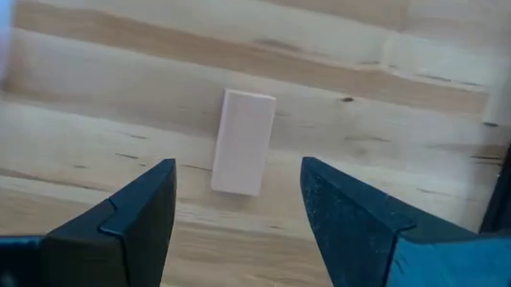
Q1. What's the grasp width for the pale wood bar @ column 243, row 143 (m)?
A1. 0.03 m

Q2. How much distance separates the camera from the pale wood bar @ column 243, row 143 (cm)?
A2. 21 cm

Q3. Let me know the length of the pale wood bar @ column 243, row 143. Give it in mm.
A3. 68 mm

